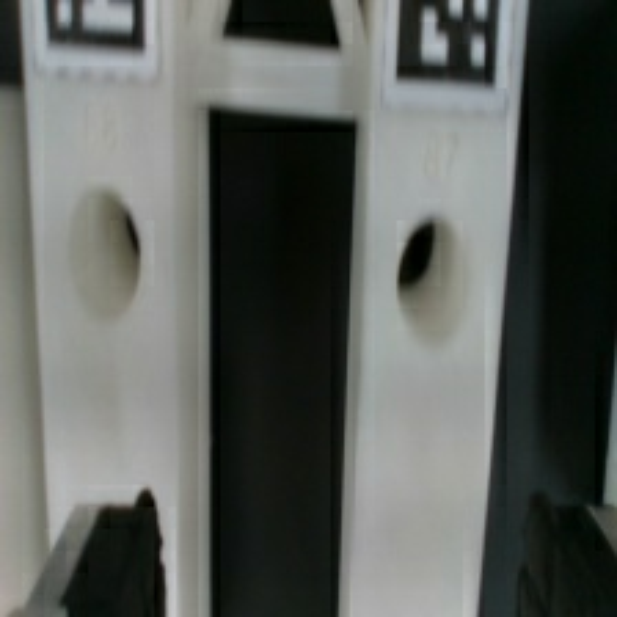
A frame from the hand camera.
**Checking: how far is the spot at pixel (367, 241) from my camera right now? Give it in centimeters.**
9.8 centimeters

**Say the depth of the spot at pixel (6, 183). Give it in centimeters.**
10.6 centimeters

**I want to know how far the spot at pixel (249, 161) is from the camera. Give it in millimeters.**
123 millimeters

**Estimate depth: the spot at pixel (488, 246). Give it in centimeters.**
9.8 centimeters

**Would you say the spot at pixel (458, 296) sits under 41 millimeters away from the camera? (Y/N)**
N

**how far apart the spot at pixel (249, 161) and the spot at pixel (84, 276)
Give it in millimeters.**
46 millimeters

